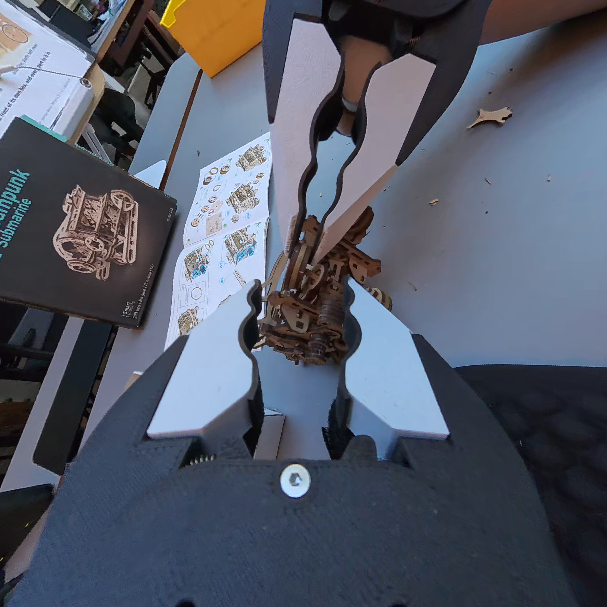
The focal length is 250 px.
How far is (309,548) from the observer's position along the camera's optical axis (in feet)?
0.137

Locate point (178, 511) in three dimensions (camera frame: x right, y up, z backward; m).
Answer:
(-0.023, -0.038, -0.046)

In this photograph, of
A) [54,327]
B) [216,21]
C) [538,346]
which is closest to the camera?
[538,346]

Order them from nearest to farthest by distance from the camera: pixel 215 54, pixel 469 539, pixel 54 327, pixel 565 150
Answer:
pixel 469 539 < pixel 565 150 < pixel 215 54 < pixel 54 327

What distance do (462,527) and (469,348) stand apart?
0.140 metres

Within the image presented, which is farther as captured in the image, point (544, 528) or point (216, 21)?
point (216, 21)

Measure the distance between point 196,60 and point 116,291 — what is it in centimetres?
49.0

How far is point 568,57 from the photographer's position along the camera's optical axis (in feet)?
0.633

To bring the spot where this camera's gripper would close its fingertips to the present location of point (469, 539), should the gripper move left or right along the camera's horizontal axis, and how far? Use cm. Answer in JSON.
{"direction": "right", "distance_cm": 2.8}

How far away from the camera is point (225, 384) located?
0.244 ft

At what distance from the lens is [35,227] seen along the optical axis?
268 millimetres

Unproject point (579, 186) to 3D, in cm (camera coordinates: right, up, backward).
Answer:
(17.5, 7.4, -16.2)

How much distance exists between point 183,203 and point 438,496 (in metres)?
0.455

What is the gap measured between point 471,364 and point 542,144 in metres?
0.166

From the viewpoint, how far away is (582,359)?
0.135m

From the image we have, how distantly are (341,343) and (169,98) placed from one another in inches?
30.05

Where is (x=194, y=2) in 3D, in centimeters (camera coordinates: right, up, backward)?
(-17.8, 49.0, -41.5)

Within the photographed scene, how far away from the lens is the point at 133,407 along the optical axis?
0.224 feet

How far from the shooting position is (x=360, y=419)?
2.72 inches

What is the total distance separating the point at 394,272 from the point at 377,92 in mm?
118

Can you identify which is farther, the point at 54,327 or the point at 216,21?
the point at 54,327

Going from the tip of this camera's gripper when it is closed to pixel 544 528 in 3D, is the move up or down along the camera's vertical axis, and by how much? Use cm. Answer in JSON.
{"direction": "down", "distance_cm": 5.6}

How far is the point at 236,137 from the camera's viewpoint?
0.391 meters

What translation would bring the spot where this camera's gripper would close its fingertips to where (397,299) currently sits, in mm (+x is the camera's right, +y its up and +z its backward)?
(71, -11, -39)

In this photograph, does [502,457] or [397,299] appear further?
[397,299]

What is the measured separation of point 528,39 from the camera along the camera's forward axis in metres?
0.213

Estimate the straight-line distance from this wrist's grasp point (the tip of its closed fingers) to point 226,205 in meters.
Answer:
0.232
